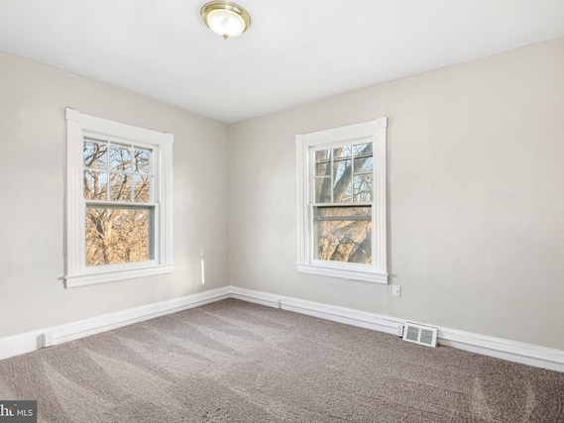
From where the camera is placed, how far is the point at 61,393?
2.13 m

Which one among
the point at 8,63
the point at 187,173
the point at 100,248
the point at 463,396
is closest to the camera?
the point at 463,396

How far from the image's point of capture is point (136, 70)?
10.0 feet

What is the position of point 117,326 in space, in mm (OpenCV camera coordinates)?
(-1752, 1226, 3409)

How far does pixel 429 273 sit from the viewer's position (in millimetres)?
3025

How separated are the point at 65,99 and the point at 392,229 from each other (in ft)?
11.3

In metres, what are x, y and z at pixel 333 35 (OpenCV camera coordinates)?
(0.40, -1.37, 2.46)

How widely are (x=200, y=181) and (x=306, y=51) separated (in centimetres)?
229

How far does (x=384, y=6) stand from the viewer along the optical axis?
212cm

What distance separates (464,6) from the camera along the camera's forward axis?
6.89 ft

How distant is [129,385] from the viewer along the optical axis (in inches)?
88.3

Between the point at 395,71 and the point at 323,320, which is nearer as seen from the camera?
the point at 395,71

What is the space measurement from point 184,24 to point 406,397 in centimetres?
304

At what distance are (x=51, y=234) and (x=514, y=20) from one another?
4177 mm

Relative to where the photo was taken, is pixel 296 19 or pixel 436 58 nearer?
pixel 296 19

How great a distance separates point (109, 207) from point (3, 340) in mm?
1442

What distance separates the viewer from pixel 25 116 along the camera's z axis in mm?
2829

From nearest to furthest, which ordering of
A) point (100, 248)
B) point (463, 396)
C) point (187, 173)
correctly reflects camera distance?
point (463, 396), point (100, 248), point (187, 173)

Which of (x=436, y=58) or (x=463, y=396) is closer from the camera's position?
(x=463, y=396)

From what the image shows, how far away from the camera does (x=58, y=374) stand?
7.83 feet

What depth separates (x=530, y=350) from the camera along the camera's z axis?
252cm

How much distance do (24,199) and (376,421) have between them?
3262 millimetres

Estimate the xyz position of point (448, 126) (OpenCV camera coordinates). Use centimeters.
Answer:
(155, -79, 294)
